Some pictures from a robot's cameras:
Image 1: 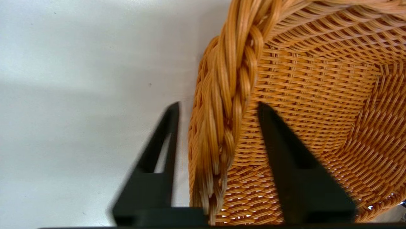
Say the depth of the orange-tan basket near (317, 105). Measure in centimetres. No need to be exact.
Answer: roughly 21 cm
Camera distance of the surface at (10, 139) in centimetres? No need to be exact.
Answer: roughly 12 cm
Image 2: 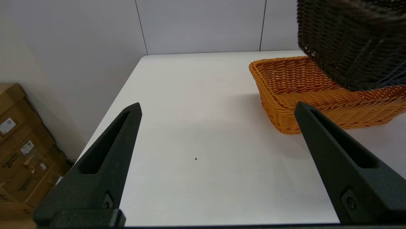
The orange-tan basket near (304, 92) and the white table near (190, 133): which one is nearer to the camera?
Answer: the white table
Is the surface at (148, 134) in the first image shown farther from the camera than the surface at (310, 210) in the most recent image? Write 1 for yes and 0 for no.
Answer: 0
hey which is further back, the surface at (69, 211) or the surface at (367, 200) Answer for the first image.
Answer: the surface at (367, 200)
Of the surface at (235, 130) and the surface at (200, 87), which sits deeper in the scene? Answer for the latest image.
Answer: the surface at (200, 87)
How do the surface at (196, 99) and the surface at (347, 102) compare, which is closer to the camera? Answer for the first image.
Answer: the surface at (196, 99)
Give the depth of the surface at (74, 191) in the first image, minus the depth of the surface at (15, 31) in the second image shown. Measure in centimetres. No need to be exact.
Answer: -52 cm
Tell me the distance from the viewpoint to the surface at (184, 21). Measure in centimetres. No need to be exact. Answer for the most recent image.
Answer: roughly 64 cm
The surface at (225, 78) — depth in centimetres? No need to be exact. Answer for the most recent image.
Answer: roughly 57 cm
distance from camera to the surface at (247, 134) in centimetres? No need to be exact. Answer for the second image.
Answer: roughly 41 cm
